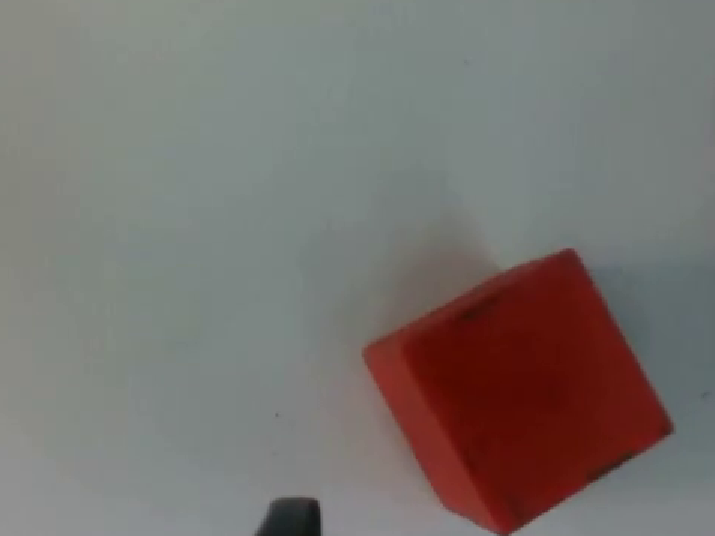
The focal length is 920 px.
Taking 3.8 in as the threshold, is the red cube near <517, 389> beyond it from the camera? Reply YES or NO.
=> YES
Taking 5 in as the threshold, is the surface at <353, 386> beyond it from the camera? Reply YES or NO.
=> YES
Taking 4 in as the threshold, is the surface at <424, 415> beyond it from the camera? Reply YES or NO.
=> YES
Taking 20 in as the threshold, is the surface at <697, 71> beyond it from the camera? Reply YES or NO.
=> NO
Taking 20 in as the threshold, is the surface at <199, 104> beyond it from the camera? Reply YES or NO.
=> NO
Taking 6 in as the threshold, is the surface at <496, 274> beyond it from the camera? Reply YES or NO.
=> YES
